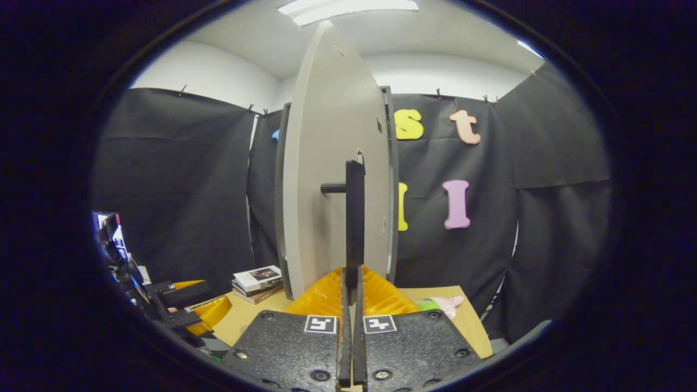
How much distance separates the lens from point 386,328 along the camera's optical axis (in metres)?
0.06

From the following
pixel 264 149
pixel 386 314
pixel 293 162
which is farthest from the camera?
pixel 264 149

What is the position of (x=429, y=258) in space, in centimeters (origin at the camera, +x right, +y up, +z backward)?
(46.0, -37.5, -88.0)

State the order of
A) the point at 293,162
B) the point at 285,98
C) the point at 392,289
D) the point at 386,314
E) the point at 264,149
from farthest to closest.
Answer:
the point at 285,98 > the point at 264,149 > the point at 293,162 > the point at 392,289 > the point at 386,314

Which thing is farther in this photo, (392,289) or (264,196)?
(264,196)

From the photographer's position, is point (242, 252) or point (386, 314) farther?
point (242, 252)

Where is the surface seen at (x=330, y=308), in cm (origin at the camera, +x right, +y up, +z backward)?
(-1.1, -7.0, -8.0)

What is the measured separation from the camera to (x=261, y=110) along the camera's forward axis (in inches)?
43.55

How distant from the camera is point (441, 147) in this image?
86.5 cm

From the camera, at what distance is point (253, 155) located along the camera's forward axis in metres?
1.06

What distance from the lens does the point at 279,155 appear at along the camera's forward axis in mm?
512

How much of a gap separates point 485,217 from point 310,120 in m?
1.04

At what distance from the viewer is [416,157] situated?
919 mm

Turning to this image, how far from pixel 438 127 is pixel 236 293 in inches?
59.11

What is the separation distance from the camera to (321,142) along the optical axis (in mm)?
163

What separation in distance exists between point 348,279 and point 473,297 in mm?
1230

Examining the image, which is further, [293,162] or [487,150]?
[487,150]

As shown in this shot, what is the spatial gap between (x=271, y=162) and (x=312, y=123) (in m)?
1.00

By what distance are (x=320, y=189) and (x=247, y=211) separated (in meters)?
1.12

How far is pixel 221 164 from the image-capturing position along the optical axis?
85.8cm

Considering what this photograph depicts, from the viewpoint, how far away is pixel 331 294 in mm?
99

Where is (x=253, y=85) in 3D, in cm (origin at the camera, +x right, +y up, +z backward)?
(-98.4, 132.8, -121.2)

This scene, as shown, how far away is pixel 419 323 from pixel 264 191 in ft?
3.67
